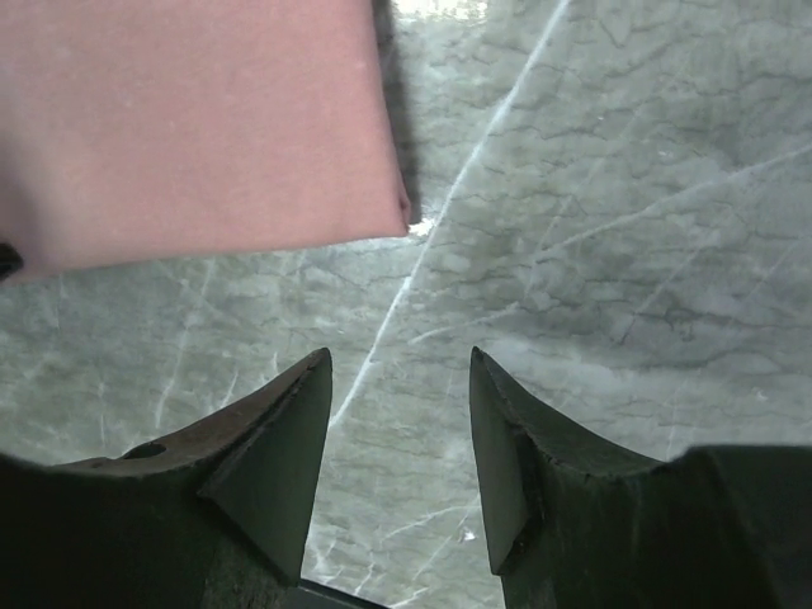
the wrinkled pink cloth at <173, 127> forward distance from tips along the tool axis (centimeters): 7.8
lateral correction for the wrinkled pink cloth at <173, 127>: left
